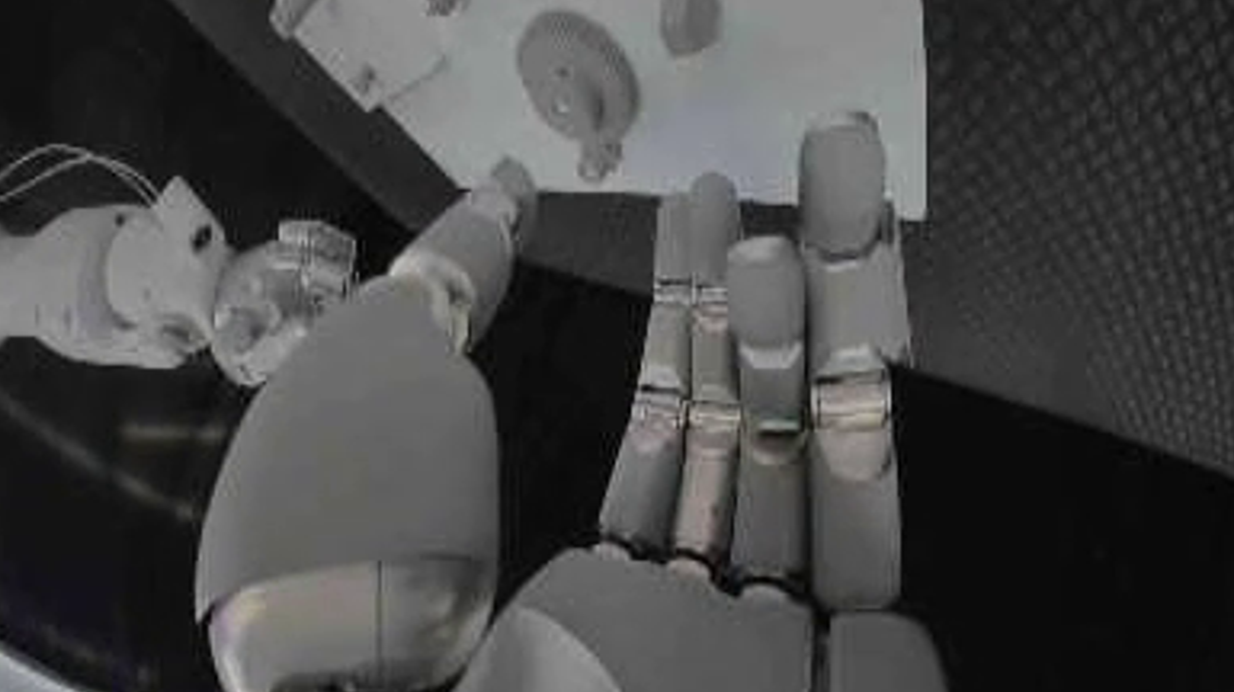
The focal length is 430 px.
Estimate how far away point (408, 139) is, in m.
0.38
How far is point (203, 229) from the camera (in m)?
0.25
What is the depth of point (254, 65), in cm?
42.5
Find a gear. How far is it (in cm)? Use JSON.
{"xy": [572, 68], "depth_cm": 17.2}
